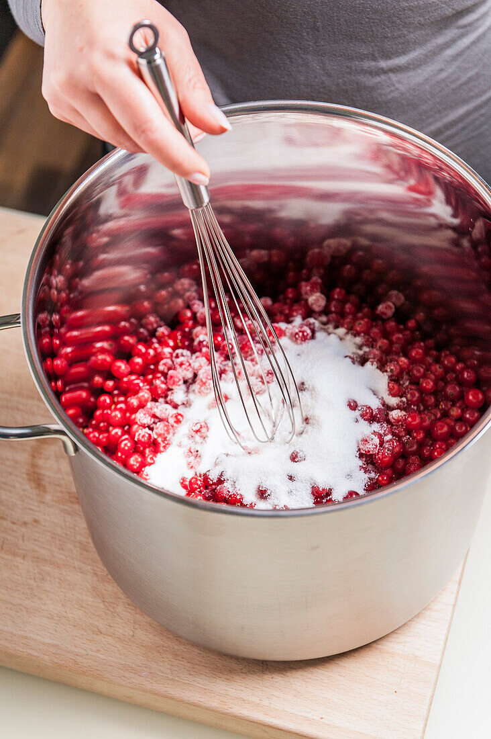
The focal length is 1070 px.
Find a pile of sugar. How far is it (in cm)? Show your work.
Pixel: (308, 446)
Edges: (153, 484), (386, 384)
Size in pixels = √((386 − 153)² + (484 − 384)²) = 254 px
Actual size ≈ 15.4 cm
Depth = focal length × actual size ÷ size in pixels = 1070 × 15.4 ÷ 254 = 64.9 cm
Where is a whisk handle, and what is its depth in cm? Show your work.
Pixel: (170, 102)
Edges: (140, 21), (199, 207)
Size in pixels = √((199 − 140)² + (207 − 21)²) = 195 px
Actual size ≈ 8.8 cm
Depth = focal length × actual size ÷ size in pixels = 1070 × 8.8 ÷ 195 = 48.3 cm
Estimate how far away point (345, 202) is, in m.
0.682
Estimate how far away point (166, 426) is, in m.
0.672
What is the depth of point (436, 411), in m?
0.683
